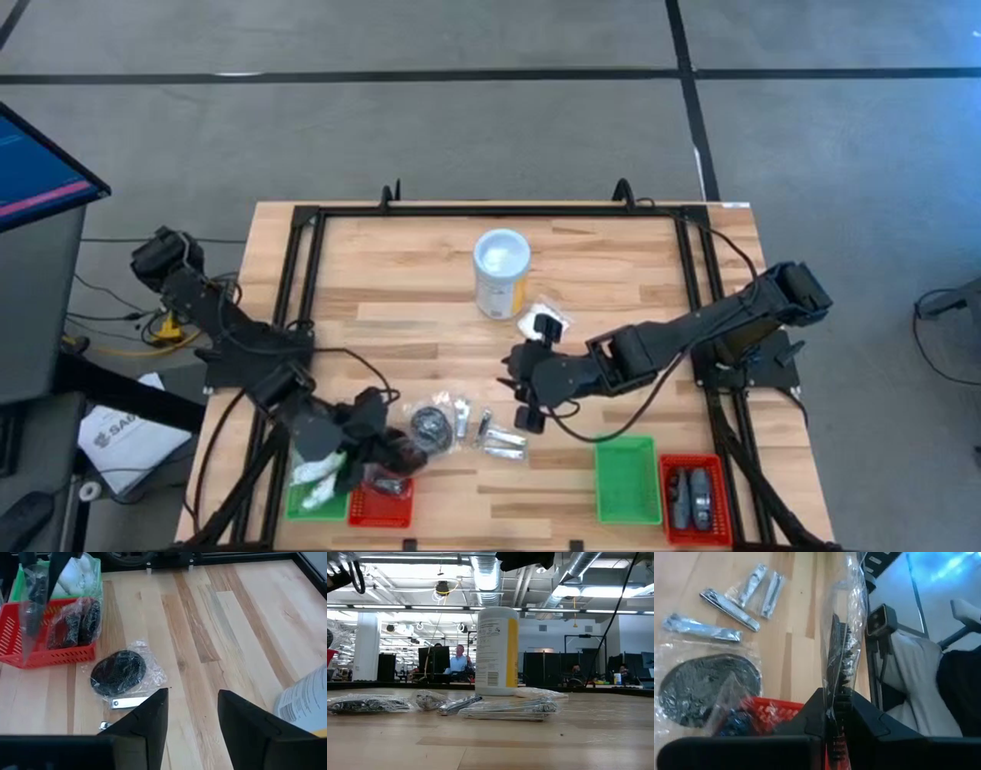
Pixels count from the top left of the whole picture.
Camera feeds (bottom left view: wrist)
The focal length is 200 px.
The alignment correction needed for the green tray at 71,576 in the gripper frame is 20.9 centimetres to the left and 7.8 centimetres up.
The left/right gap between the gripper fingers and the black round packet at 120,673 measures 10.6 centimetres to the left.
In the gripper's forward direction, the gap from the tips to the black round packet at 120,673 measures 21.4 centimetres.
